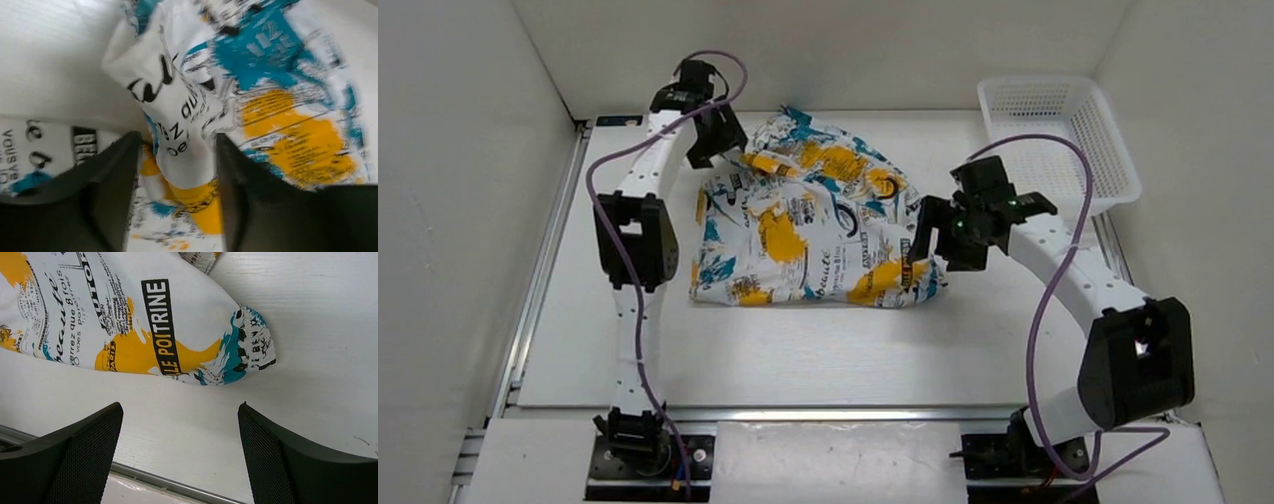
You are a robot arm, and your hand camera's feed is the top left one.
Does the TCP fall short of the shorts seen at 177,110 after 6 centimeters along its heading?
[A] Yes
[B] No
[B] No
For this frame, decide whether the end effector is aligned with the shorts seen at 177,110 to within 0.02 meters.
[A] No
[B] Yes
[A] No
